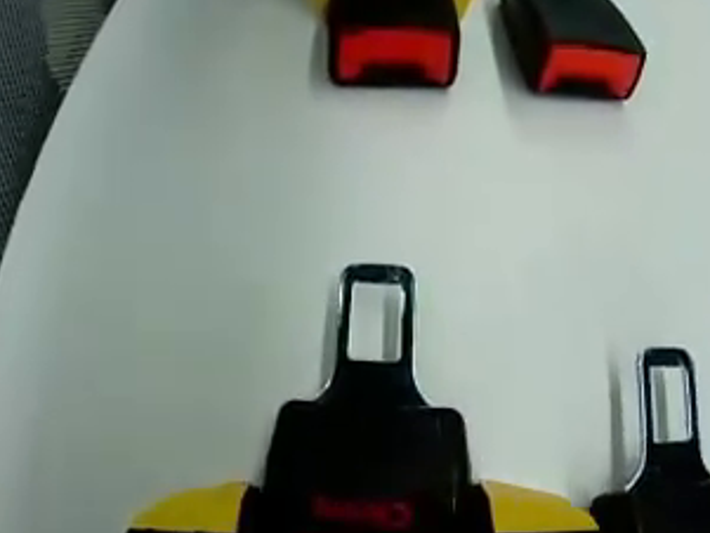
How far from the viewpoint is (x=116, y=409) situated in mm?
139

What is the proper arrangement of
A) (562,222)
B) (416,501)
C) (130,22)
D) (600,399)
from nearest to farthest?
1. (416,501)
2. (600,399)
3. (562,222)
4. (130,22)

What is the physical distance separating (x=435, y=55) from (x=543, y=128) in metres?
0.054

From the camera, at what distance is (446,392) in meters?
0.143

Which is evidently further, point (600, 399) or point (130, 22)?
point (130, 22)

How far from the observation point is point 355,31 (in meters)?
0.169

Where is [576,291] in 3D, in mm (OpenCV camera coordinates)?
(75, 8, 157)

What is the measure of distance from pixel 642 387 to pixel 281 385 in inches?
4.39

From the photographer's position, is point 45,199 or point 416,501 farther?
point 45,199

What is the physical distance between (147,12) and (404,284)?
208 mm

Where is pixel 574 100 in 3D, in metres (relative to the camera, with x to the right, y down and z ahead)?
(0.097, -0.074, 0.198)

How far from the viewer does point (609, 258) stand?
16.3 centimetres

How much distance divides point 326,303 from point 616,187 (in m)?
0.122

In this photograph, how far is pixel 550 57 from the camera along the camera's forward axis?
17.4 centimetres

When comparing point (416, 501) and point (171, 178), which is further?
point (171, 178)

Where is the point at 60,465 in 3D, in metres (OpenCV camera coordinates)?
(-0.093, 0.063, 0.130)

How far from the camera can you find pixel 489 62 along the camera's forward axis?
0.680 feet

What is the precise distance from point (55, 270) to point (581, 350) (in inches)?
7.28

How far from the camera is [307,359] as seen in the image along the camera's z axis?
0.484ft

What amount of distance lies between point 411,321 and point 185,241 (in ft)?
0.268

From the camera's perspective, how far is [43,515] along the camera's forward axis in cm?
12.2

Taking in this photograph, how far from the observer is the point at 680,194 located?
6.94 inches

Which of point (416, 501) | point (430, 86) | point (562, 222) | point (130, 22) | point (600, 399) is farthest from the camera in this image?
point (130, 22)
